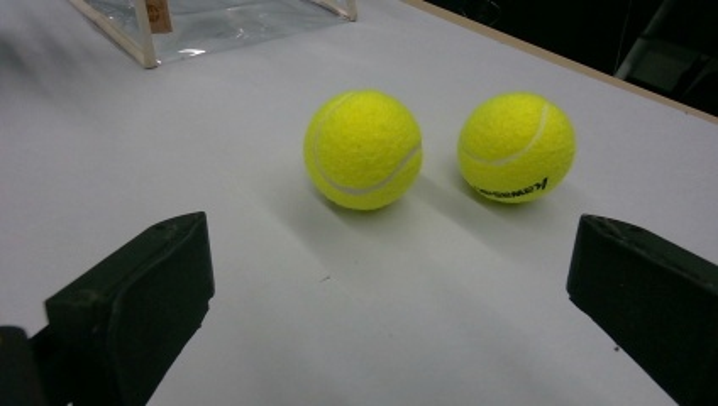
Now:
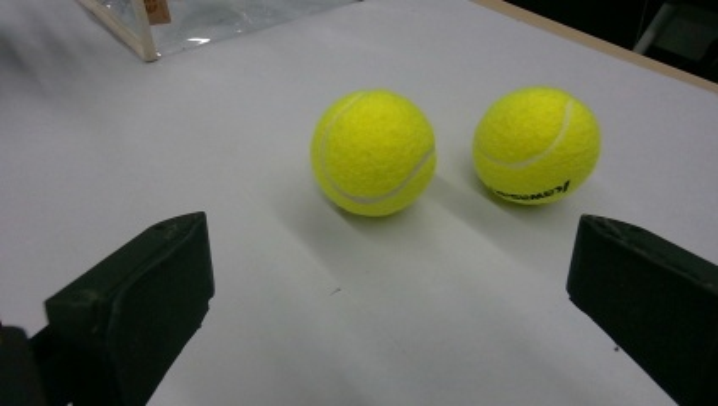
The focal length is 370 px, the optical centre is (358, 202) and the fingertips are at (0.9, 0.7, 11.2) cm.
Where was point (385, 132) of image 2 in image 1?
[374, 126]
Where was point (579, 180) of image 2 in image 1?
[557, 178]
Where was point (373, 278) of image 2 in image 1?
[362, 268]
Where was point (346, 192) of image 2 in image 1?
[336, 182]
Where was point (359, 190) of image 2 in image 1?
[349, 180]
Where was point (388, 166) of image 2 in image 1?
[377, 158]
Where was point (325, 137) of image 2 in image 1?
[318, 131]
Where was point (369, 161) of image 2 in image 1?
[359, 152]
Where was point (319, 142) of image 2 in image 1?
[312, 137]
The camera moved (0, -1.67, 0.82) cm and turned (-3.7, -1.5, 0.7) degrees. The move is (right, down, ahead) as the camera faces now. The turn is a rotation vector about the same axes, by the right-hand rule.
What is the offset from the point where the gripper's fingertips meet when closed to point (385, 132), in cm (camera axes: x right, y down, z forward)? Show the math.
In image 1: (374, 126)
Lens distortion: small
With the camera's turn undone = (374, 126) rotated by (3.7, 1.5, -0.7) degrees = (383, 100)
Disparity in y = 100 - 132 = -32 px
Pixels from centre = 100 - 202 = -102 px
Depth = (focal length × move down - pixels from centre × move ahead) / disparity = (370 × (-1.67) - (-102) × 0.82) / (-32) = (-617.9 - (-83.64)) / (-32) = -534.26 / (-32) = 16.7 cm
Right of the camera = (x - centre x) × depth / focal length = (385 - 358) × 16.7 / 370 = 1.2 cm
Down from the camera = (y - centre y) × depth / focal length = (132 - 202) × 16.7 / 370 = -3.2 cm
Offset = (right, down, depth) - fingertips = (1.2, -3.2, 16.7) - (0.9, 0.7, 11.2) = (0.3, -3.9, 5.5) cm
Between the fingers? no
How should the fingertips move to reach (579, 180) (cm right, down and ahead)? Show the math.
In image 1: (557, 178)
Lens distortion: small
With the camera's turn undone = (557, 178) rotated by (3.7, 1.5, -0.7) degrees = (571, 151)
Disparity in y = 151 - 180 = -29 px
Pixels from centre = 151 - 202 = -51 px
Depth = (focal length × move down - pixels from centre × move ahead) / disparity = (370 × (-1.67) - (-51) × 0.82) / (-29) = (-617.9 - (-41.82)) / (-29) = -576.08 / (-29) = 19.9 cm
Right of the camera = (x - centre x) × depth / focal length = (579 - 358) × 19.9 / 370 = 11.9 cm
Down from the camera = (y - centre y) × depth / focal length = (180 - 202) × 19.9 / 370 = -1.2 cm
Offset = (right, down, depth) - fingertips = (11.9, -1.2, 19.9) - (0.9, 0.7, 11.2) = (11.0, -1.9, 8.7) cm
Between the fingers? no
